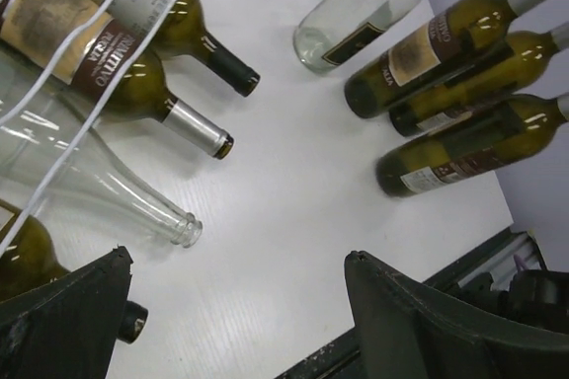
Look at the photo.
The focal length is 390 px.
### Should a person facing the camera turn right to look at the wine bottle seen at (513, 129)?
No

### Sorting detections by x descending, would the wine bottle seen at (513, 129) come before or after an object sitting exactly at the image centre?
Before

